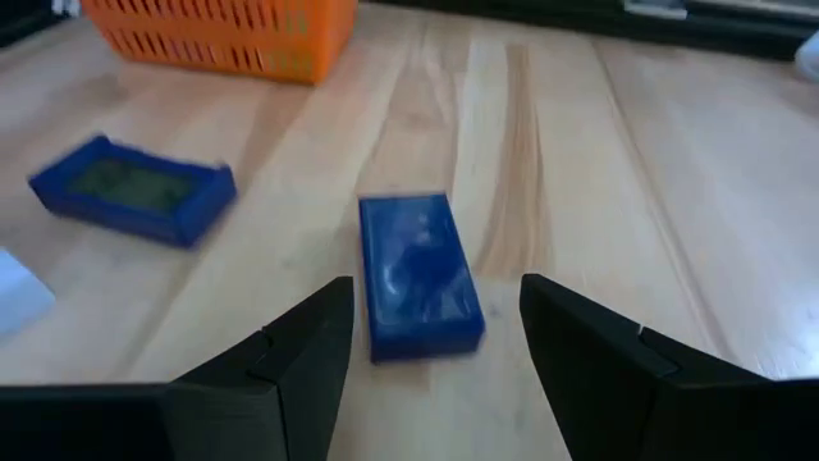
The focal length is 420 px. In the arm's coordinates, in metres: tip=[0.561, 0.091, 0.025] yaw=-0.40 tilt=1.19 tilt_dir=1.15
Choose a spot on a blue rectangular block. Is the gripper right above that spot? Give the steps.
Blue rectangular block: at (419, 272)
Where the gripper would land: (439, 346)
Offset right in the image ≈ -0.006 m
Offset up in the image ≈ 0.022 m
Image right, in the arm's axes = (cos(yaw), sin(yaw)) = (cos(-0.40), sin(-0.40)) = (0.921, -0.389)
Image up, in the arm's axes = (-sin(yaw), cos(yaw)) = (0.389, 0.921)
Move = offset right * image right + offset up * image up = -0.006 * (0.921, -0.389) + 0.022 * (0.389, 0.921) = (0.003, 0.023) m
Goal = tip + move = (0.561, 0.091) + (0.003, 0.023) = (0.564, 0.114) m
Distance to move = sqrt(0.003^2 + 0.023^2) = 0.023 m
Lined up (within 0.02 m)? 0.023 >= 0.02, so no
